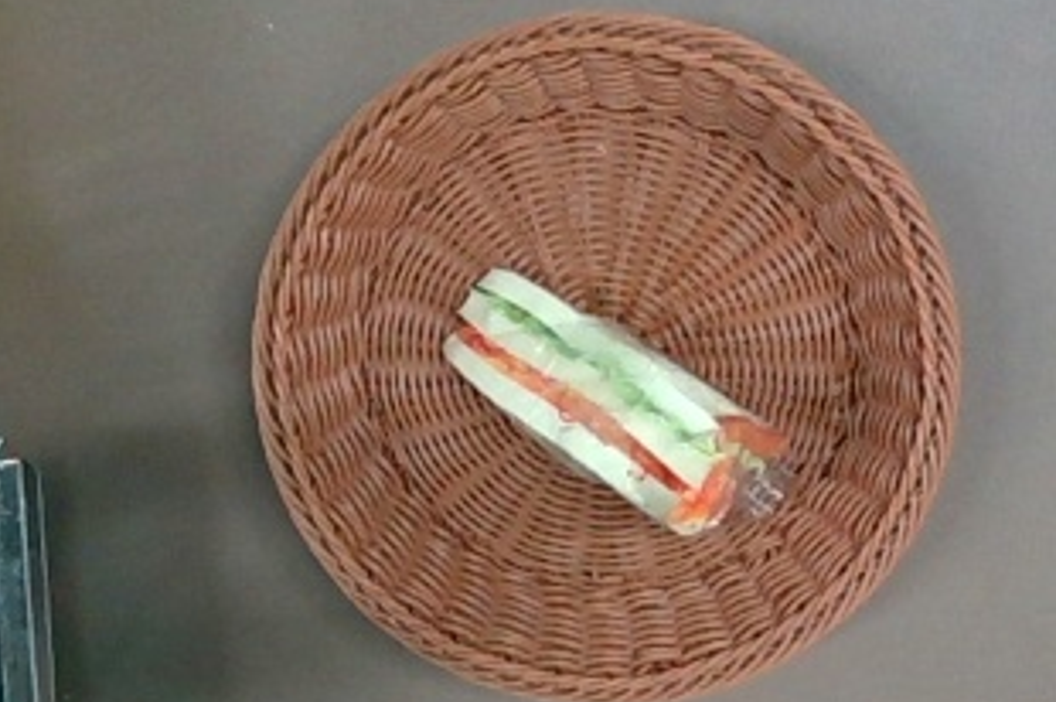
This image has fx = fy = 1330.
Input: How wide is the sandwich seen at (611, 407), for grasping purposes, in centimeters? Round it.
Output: 5 cm
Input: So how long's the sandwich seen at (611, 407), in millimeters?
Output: 163 mm
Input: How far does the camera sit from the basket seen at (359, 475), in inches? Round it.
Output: 23 in
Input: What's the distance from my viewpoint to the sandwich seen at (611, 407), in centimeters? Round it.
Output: 51 cm
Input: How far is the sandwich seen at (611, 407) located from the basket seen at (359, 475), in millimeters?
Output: 140 mm
